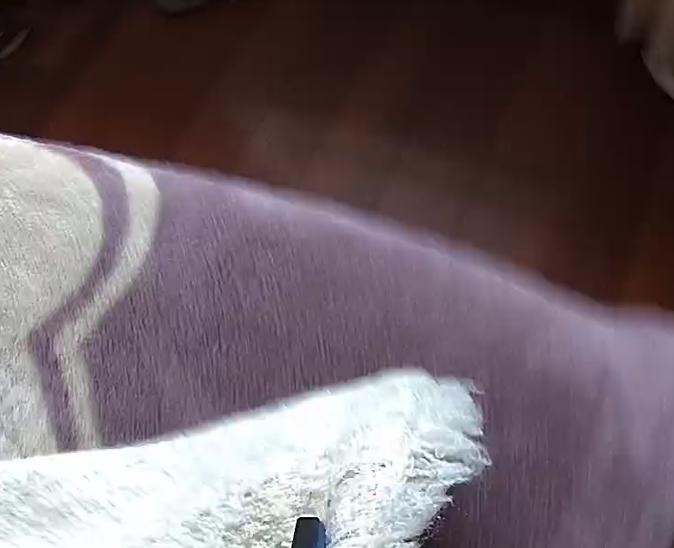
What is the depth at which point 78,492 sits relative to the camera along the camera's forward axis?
5.34 inches

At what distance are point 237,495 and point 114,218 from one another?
0.388 feet

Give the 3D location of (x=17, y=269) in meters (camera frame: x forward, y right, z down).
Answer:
(0.191, -0.123, -0.007)

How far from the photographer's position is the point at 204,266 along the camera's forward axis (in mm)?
187

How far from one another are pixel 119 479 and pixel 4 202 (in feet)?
0.434

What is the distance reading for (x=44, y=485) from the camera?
0.447 ft

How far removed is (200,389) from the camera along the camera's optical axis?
17.1cm

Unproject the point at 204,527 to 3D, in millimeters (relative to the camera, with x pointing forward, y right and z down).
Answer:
(123, -33, 60)

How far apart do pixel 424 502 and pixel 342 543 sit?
0.019 meters

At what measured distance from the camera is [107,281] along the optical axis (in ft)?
0.615

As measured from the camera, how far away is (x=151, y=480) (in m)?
0.136

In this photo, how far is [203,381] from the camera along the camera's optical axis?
0.562ft

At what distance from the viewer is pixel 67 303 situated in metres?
0.186

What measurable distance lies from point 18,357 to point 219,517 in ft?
0.361
